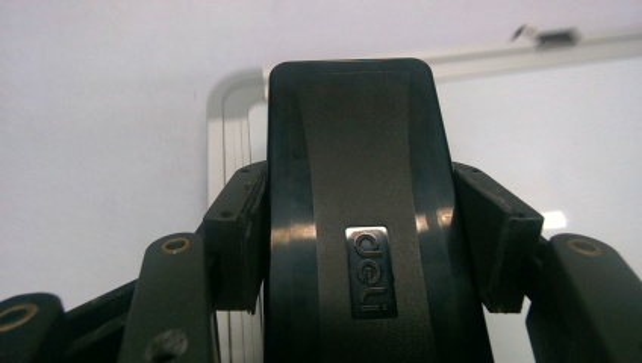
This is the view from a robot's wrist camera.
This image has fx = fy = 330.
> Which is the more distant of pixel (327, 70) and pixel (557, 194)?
Looks like pixel (557, 194).
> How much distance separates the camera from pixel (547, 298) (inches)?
2.4 inches or so.
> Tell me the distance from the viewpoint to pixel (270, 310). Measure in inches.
That's 2.9 inches.
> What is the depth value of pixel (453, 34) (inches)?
6.8 inches from the camera.
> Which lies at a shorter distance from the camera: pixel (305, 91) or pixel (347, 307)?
The nearer one is pixel (347, 307).
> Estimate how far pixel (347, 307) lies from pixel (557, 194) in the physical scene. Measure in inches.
Close to 4.1 inches.
